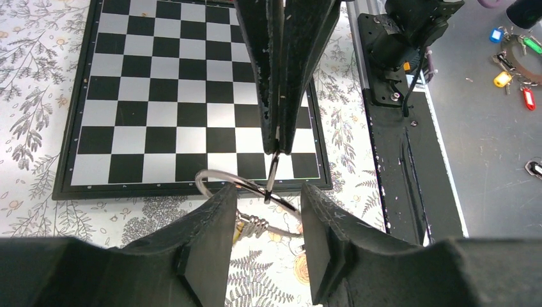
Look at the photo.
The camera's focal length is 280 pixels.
**Question:** How far to the left or right of where the gripper is pointing is the floral cloth near (42, 23), in inches?
**Answer:** Left: 12.4 inches.

**Question:** distance camera the chessboard near (162, 124)
In inches, please.
**Answer:** 13.3 inches.

**Question:** The chessboard near (162, 124) sits on which side of the fingers, left or right?
**Answer:** Left.

**Question:** Could you estimate how far the floral cloth near (42, 23) is from the camera, in inches?
**Answer:** 14.8 inches.

